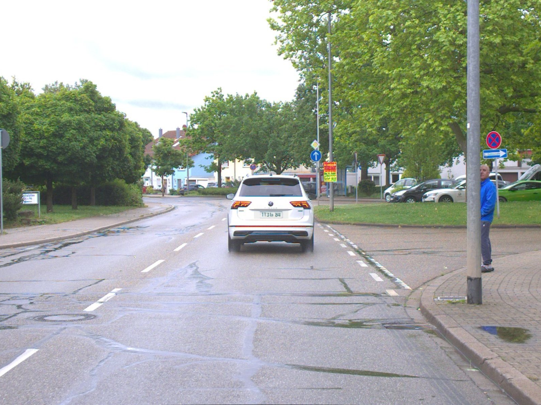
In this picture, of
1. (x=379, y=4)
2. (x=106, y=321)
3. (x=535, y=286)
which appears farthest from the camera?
(x=379, y=4)

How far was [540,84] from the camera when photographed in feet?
137

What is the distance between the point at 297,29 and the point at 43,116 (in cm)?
1263

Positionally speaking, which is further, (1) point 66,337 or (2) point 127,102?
(2) point 127,102

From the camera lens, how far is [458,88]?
45.4m

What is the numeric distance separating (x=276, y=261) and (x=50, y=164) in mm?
30049

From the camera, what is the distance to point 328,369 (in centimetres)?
952

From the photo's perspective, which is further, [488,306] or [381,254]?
[381,254]

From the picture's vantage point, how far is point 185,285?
55.2ft

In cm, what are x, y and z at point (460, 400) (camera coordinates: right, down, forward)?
(133, 138, 812)

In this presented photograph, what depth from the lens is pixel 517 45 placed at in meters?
40.4

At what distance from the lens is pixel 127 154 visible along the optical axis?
52.1 meters

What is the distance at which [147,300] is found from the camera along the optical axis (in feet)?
48.1

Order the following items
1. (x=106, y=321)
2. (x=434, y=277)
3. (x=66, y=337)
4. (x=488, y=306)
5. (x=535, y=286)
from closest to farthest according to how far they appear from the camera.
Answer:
(x=66, y=337) < (x=106, y=321) < (x=488, y=306) < (x=535, y=286) < (x=434, y=277)

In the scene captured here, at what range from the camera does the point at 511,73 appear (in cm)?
4317

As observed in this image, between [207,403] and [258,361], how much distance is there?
1921 millimetres

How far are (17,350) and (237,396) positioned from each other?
9.71 feet

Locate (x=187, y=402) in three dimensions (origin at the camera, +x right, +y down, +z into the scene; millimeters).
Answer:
(-572, 1367, 7975)

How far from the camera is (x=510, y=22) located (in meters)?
37.9

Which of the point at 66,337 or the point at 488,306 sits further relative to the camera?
the point at 488,306

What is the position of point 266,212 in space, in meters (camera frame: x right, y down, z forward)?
(-0.07, 0.21, 23.19)

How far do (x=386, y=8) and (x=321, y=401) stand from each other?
38936mm

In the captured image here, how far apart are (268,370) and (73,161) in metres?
41.8
